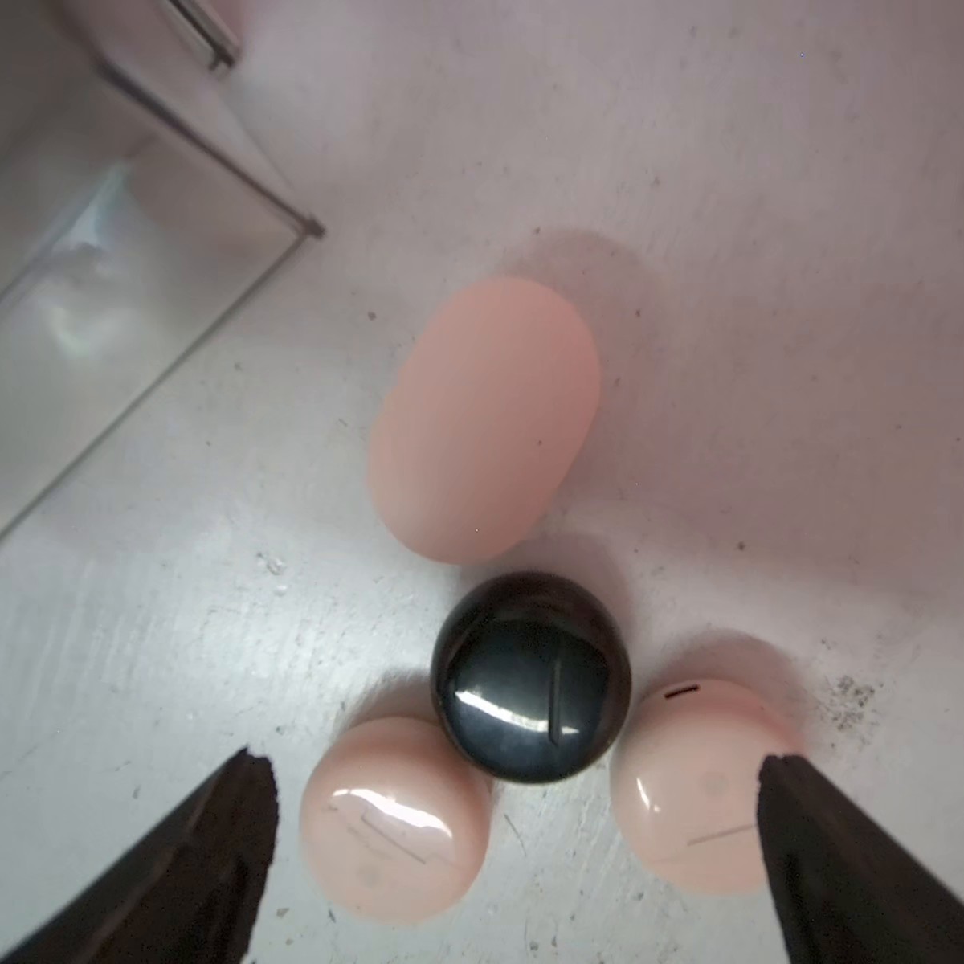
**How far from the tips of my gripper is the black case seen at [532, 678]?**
3.5cm

